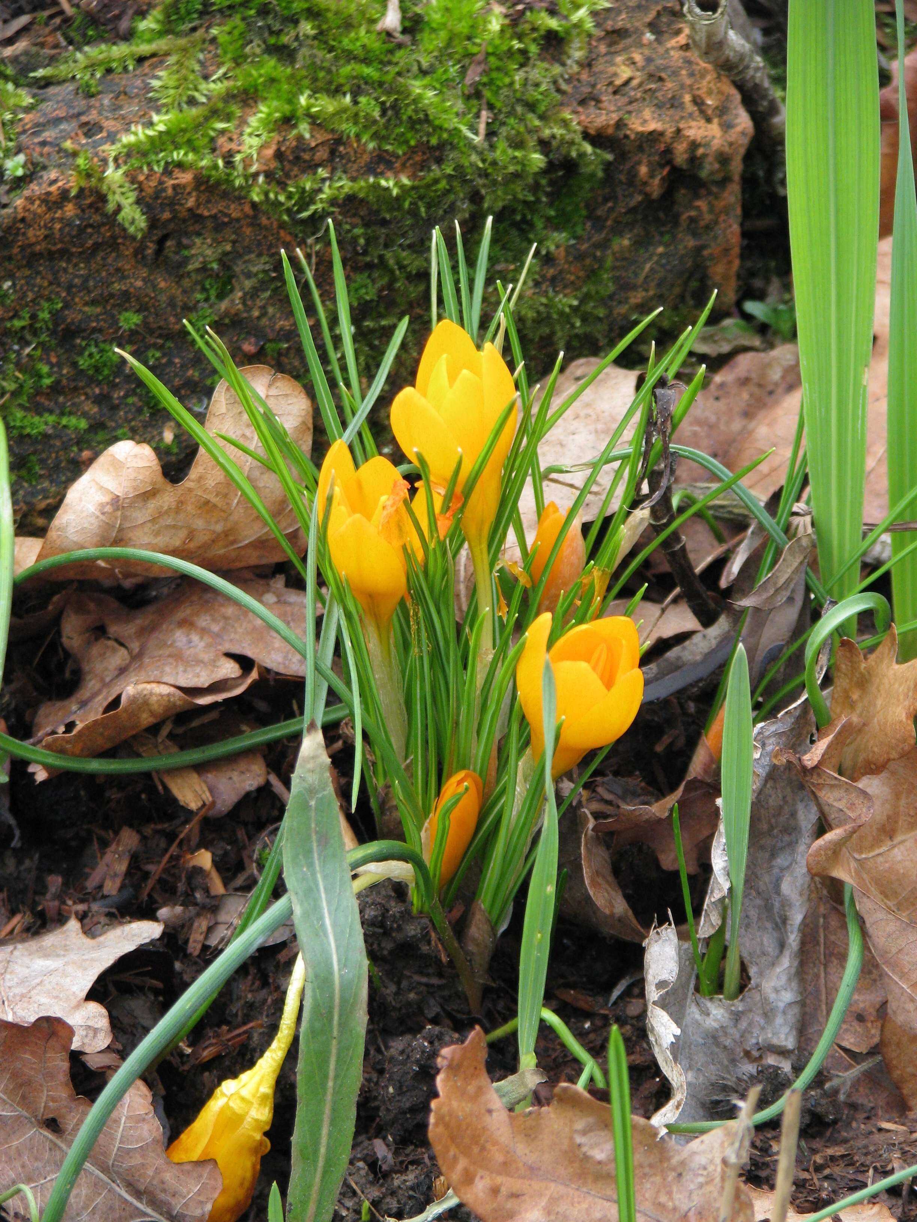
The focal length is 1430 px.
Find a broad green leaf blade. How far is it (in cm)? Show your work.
Location: (736, 799)
Edges: (731, 997), (741, 646)
Size in the image = sqrt((741 - 731)^2 + (997 - 646)^2) = 351 px
True size: about 6.9 cm
Depth = focal length * true size / size in the image = 1430 * 6.9 / 351 = 28.1 cm
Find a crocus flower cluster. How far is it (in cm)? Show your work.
Location: (390, 531)
Edges: (424, 350), (556, 775)
Size in the image = sqrt((556 - 424)^2 + (775 - 350)^2) = 445 px
True size: about 8.8 cm
Depth = focal length * true size / size in the image = 1430 * 8.8 / 445 = 28.3 cm
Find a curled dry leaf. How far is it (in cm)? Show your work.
Location: (762, 940)
Edges: (707, 1116), (806, 705)
Size in the image = sqrt((806 - 707)^2 + (1116 - 705)^2) = 423 px
True size: about 9.1 cm
Depth = focal length * true size / size in the image = 1430 * 9.1 / 423 = 30.8 cm
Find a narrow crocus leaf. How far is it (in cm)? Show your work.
Location: (541, 896)
Edges: (526, 1068), (548, 661)
Size in the image = sqrt((548 - 526)^2 + (1068 - 661)^2) = 408 px
True size: about 7.5 cm
Depth = focal length * true size / size in the image = 1430 * 7.5 / 408 = 26.3 cm
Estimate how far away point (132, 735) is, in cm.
36.4
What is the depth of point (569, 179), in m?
0.41
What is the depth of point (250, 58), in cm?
38.7
